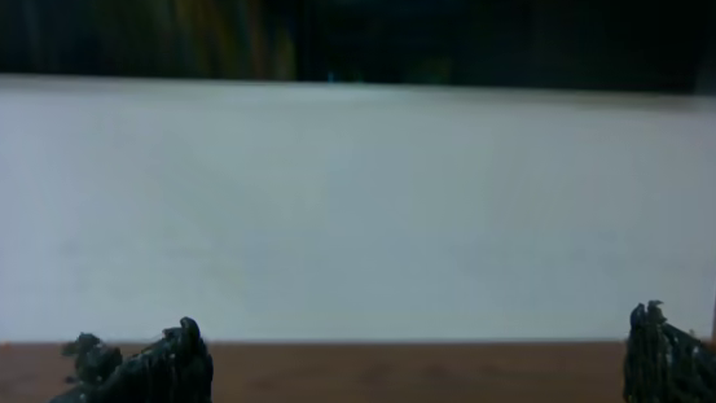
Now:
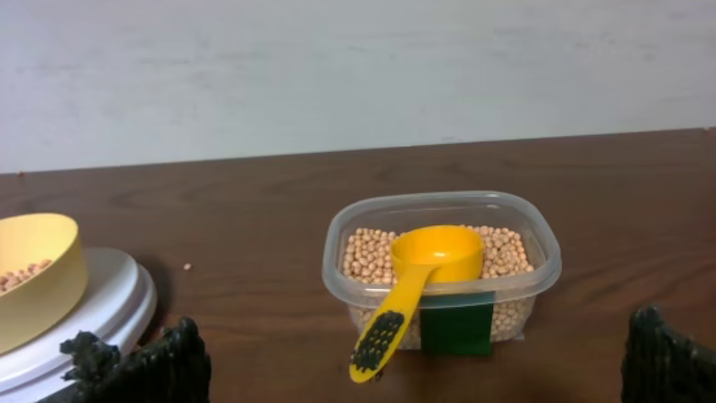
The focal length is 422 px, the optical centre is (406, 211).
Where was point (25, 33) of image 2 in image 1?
[65, 221]
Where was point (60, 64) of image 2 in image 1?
[85, 247]
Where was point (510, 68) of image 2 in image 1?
[493, 276]
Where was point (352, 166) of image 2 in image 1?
[341, 362]
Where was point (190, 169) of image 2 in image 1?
hidden
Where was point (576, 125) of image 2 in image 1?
[555, 329]
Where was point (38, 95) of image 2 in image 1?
[55, 272]
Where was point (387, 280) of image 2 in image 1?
out of view
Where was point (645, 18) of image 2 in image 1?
[608, 243]
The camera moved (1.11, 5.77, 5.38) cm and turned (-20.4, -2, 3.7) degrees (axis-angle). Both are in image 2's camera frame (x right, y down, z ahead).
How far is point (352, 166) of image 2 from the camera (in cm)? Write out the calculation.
In image 1: (341, 362)
Lens distortion: small
Without the rotation = (341, 362) rotated by (20.4, 2, -3.7) degrees = (364, 209)
Parallax in y = 209 - 166 = 43 px
Pixels from centre = 209 - 211 = -2 px
Depth = (focal length * move down - pixels from centre * move ahead) / parallax = (422 * 5.77 - (-2) * 5.38) / 43 = (2434.94 - (-10.76)) / 43 = 2445.7 / 43 = 56.9 cm
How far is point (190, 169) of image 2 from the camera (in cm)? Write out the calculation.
In image 1: hidden, so can't triangulate
Depth ≈ 59.6 cm
